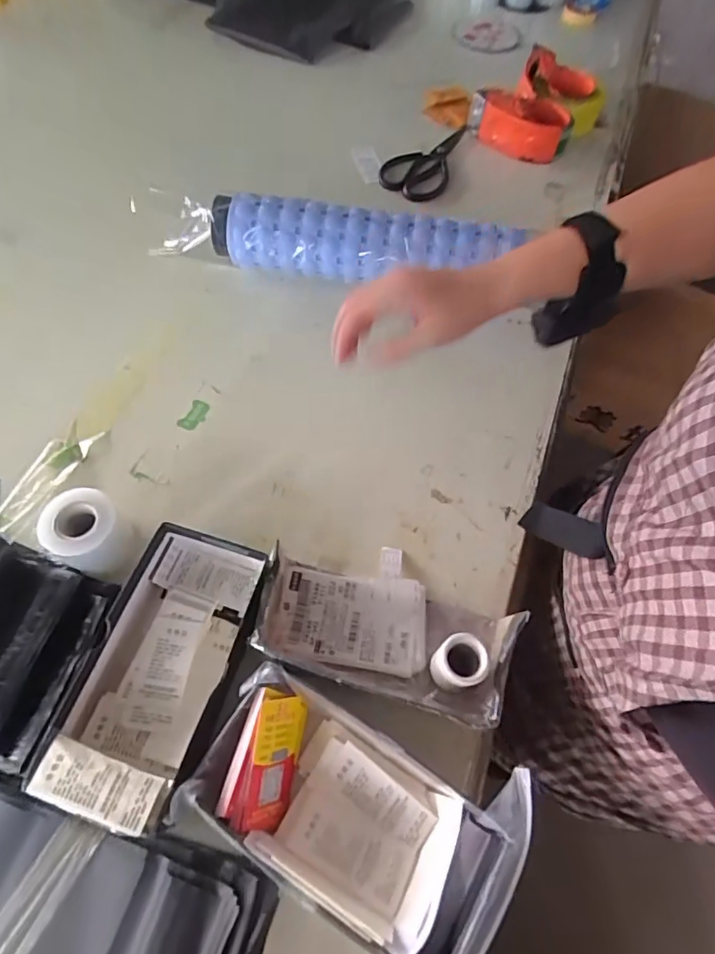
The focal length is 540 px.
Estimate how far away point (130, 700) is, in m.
0.425
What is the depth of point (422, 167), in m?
0.859
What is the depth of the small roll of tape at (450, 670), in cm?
46.4
